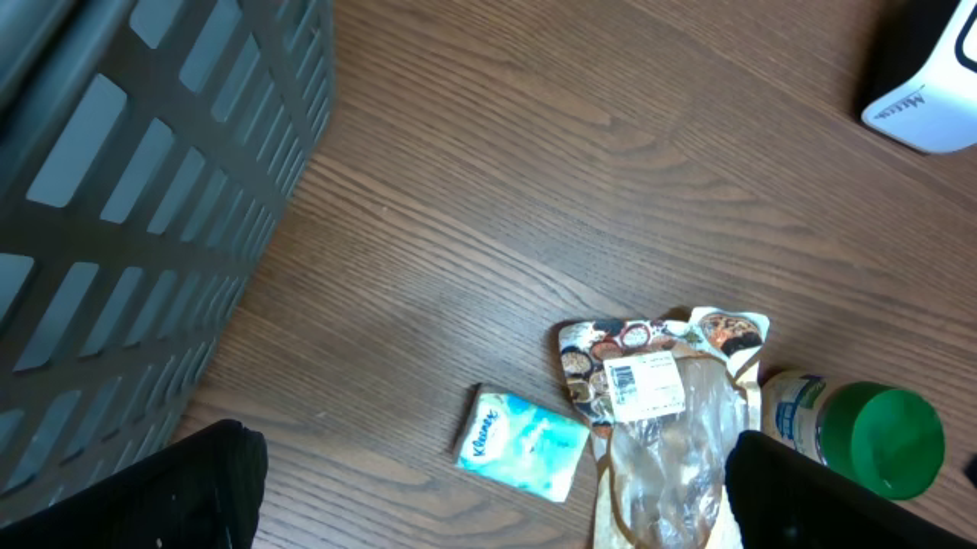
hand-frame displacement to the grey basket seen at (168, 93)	left: 8.1 cm, up: 5.9 cm, forward: 6.2 cm
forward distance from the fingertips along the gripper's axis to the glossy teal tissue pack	16.1 cm
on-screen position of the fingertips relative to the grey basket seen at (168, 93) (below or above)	below
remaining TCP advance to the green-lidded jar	15.0 cm
